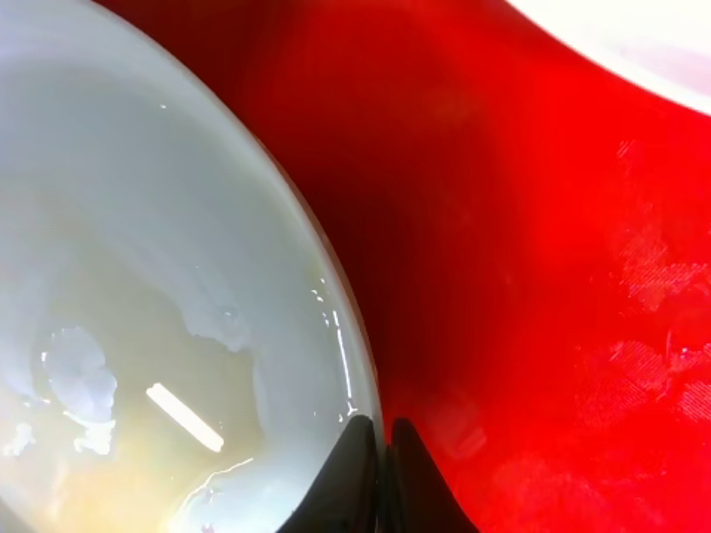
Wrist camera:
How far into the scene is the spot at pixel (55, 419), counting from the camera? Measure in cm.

14.4 cm

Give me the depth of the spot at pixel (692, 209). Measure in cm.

7.8 cm

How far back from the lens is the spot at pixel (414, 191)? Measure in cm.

9.5 cm

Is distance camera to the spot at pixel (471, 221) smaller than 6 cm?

No

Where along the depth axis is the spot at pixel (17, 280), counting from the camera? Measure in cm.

13.4 cm

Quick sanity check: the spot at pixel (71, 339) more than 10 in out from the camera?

No

